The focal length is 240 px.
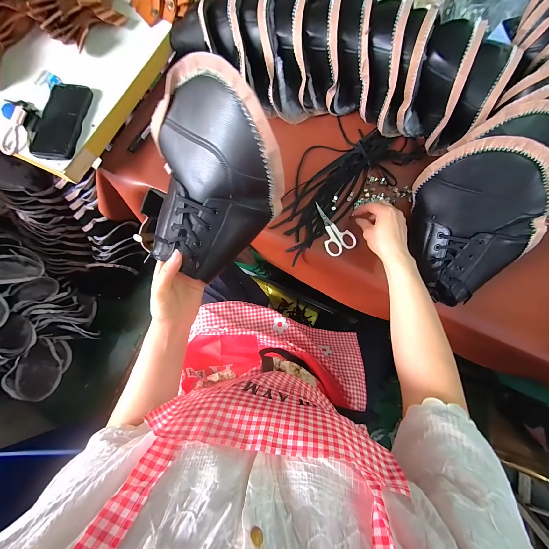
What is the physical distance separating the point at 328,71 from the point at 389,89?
126mm

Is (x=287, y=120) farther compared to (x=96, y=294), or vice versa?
(x=96, y=294)

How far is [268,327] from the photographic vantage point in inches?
23.88

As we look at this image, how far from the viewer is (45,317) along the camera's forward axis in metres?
0.91

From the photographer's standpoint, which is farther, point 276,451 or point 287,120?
point 287,120

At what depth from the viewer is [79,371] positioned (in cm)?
109.8

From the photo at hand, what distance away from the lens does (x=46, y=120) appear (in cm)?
48.9

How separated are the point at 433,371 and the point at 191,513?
1.053 ft

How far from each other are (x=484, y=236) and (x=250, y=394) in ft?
1.41

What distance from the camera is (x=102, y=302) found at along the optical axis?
1.16m

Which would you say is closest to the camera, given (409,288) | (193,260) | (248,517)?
(248,517)

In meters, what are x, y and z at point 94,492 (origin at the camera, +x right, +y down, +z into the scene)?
(-0.140, 0.170, 0.189)

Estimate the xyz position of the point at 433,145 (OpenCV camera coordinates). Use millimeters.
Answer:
(332, -270, 507)

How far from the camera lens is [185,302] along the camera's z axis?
34.3 centimetres

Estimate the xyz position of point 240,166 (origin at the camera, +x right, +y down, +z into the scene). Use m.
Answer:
(-0.039, -0.122, 0.273)

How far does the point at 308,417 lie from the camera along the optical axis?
25.5 centimetres

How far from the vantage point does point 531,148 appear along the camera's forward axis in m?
0.32

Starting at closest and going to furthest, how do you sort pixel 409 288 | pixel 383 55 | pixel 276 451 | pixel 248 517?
pixel 248 517 < pixel 276 451 < pixel 409 288 < pixel 383 55

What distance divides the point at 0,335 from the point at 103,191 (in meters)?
0.70

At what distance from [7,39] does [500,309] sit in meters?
1.24

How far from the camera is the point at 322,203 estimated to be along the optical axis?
1.665ft

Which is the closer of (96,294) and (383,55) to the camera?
(383,55)

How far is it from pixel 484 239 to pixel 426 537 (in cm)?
39.7
